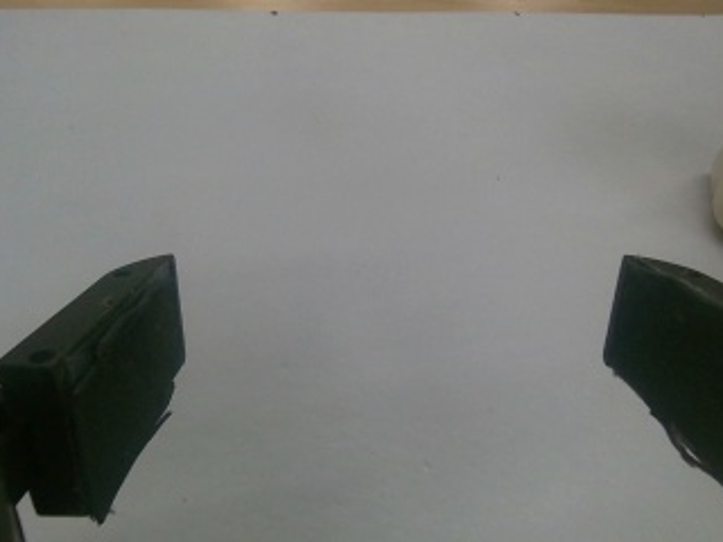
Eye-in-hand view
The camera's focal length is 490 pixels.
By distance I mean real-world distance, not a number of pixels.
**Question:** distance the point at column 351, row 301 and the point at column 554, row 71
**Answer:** 26 centimeters

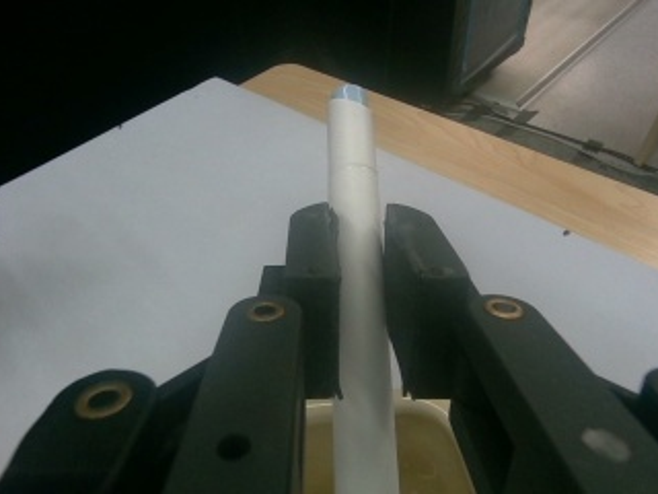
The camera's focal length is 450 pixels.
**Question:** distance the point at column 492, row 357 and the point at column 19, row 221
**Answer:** 41 centimeters

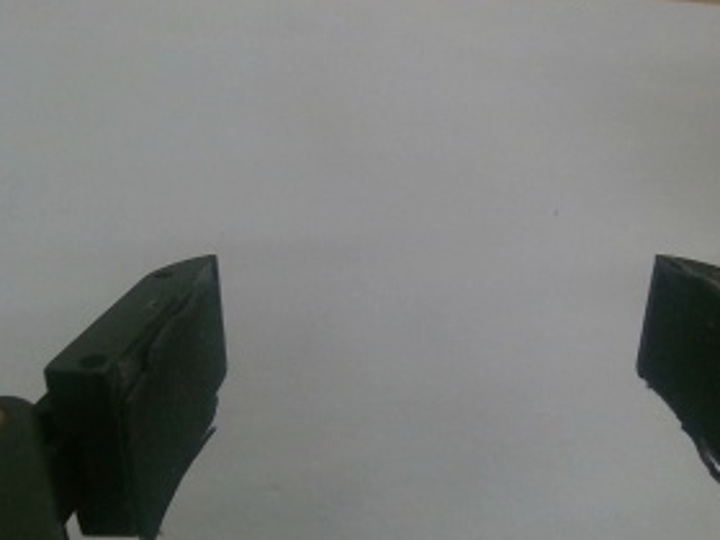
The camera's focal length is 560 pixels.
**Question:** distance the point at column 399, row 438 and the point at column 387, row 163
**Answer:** 11 centimeters

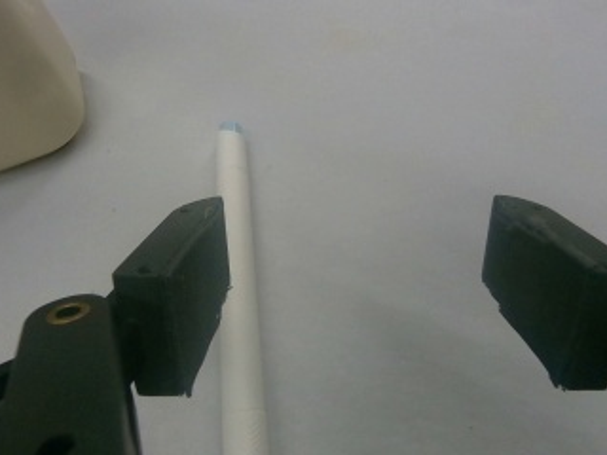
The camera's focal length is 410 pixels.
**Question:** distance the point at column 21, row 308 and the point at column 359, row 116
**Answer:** 16 centimeters

